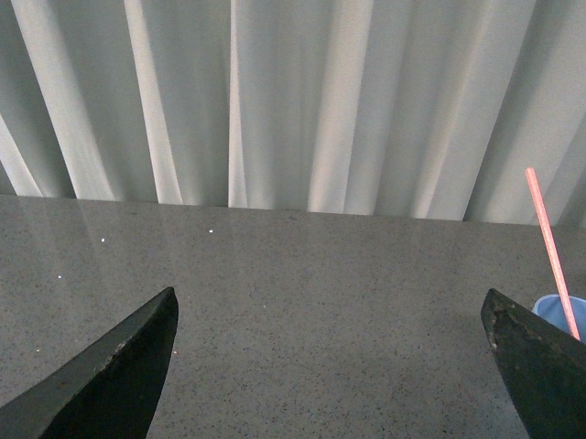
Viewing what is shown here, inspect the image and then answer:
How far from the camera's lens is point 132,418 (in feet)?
0.252

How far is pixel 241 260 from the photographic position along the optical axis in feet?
1.815

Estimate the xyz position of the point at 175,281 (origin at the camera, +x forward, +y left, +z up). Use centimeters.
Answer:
(50.8, 16.3, -7.9)

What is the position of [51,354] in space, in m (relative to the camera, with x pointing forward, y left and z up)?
(0.398, 0.265, -0.143)

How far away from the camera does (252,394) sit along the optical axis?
1.199 ft

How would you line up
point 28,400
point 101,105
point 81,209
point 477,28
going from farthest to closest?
point 81,209 → point 101,105 → point 477,28 → point 28,400

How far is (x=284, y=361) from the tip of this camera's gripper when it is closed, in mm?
325

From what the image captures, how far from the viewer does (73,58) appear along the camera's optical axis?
0.547 metres

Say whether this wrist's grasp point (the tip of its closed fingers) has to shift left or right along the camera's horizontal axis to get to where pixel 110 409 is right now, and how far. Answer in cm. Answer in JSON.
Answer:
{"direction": "left", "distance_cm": 4.3}

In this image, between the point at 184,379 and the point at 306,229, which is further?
the point at 306,229

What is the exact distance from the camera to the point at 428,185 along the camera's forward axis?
0.641 metres

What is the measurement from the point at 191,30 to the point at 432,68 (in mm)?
365

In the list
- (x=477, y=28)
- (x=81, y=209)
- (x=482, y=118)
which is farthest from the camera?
(x=81, y=209)

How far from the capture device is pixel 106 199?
70.3 cm

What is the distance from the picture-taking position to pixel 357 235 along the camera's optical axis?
61.9 cm

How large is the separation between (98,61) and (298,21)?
0.319m

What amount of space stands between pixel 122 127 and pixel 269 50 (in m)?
0.302

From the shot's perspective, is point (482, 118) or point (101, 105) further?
point (101, 105)

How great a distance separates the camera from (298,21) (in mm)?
529

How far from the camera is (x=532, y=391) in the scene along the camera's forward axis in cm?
8.0

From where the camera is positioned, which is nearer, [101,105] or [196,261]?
[196,261]

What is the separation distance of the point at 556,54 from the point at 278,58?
0.393 m

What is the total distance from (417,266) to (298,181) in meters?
0.266

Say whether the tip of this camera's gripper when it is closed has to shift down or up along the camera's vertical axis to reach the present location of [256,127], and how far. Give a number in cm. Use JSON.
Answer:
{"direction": "up", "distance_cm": 17.8}

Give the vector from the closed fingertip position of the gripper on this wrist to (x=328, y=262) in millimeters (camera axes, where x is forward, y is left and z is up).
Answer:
(450, -45, -36)

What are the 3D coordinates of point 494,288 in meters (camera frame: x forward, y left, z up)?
(0.514, -0.287, -0.091)

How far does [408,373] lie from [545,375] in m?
0.347
